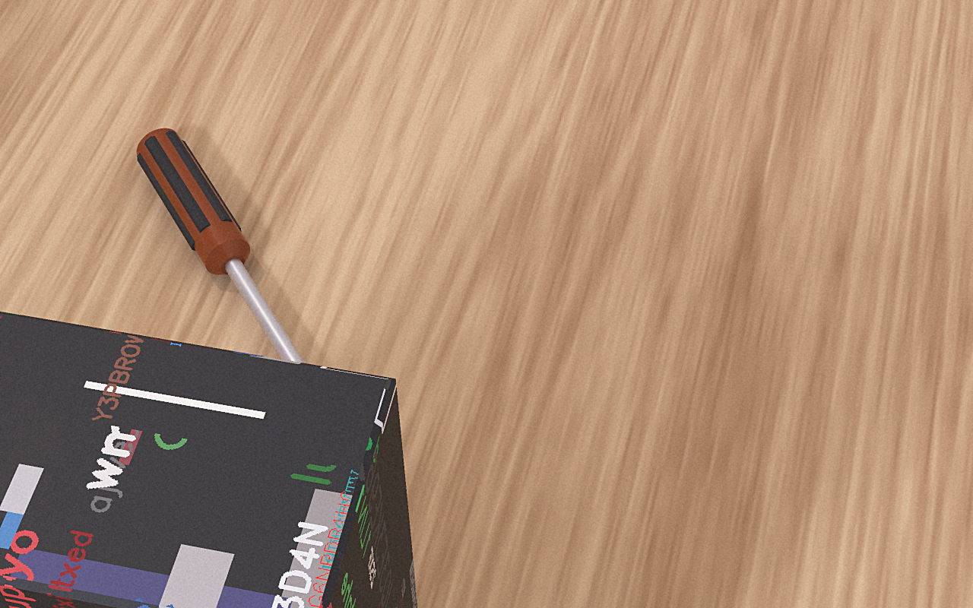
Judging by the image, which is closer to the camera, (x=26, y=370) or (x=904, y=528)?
(x=26, y=370)

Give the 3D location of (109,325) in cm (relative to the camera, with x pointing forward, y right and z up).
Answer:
(40.6, -9.7, -0.6)

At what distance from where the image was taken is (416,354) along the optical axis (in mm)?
400

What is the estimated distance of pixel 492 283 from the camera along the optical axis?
1.355 feet

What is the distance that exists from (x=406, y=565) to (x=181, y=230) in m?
0.219

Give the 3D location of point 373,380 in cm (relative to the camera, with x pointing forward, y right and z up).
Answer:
(18.3, -1.3, -0.9)

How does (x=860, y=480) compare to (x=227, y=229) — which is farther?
(x=227, y=229)

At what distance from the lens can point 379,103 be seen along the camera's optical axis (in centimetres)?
45.2

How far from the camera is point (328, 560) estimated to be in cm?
16.9

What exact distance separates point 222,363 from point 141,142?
0.844 feet

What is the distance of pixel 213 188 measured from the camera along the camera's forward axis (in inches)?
16.67

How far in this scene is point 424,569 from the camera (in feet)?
1.193

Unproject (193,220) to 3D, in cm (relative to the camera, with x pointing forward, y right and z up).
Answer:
(41.1, -7.6, 2.2)

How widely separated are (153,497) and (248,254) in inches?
9.54

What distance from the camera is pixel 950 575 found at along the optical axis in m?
0.361

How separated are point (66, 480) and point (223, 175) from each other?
0.268 metres

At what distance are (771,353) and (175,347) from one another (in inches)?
9.42

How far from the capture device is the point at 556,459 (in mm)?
381

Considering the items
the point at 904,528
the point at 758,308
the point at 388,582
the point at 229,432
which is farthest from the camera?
the point at 758,308

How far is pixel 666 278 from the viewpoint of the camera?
414 millimetres

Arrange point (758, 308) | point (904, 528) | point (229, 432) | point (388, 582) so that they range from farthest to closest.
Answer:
point (758, 308)
point (904, 528)
point (388, 582)
point (229, 432)

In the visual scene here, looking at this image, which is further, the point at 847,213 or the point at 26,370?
the point at 847,213

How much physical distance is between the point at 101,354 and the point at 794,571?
21.9 centimetres
